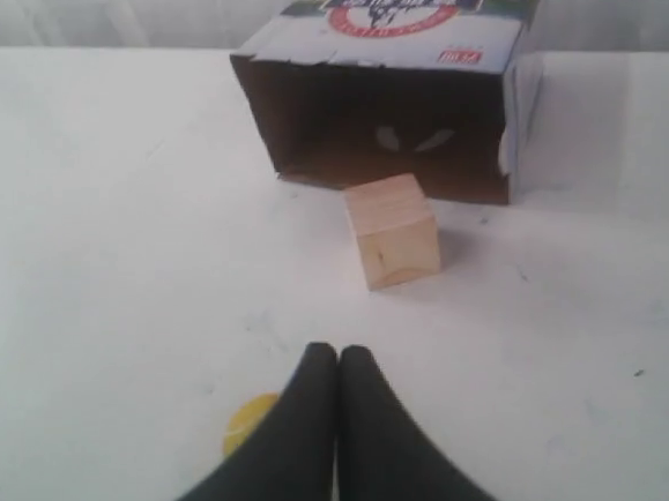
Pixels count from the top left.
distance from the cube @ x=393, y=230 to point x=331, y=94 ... 16.2 cm.
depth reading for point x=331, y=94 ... 50.4 cm.
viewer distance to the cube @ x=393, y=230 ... 41.1 cm.
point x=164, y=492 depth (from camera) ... 36.5 cm.
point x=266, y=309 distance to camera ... 45.8 cm.
